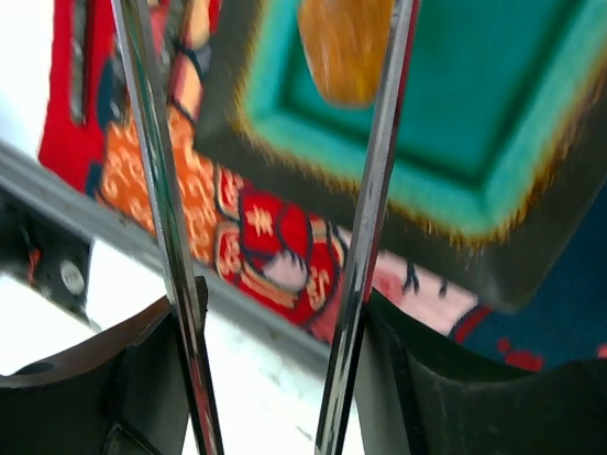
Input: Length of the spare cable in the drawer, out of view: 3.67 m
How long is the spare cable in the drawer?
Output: The spare cable is 3.67 m long.
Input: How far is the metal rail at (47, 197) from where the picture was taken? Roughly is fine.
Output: 391 mm
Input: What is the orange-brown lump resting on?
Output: the green dish
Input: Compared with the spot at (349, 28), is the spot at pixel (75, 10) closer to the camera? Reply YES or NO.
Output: NO
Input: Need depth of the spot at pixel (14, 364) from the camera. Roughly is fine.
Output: 504 mm
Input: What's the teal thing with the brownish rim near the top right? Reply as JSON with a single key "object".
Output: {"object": "square plate or shallow dish"}
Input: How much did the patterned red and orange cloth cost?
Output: Can't tell the cloth's price from a photo.
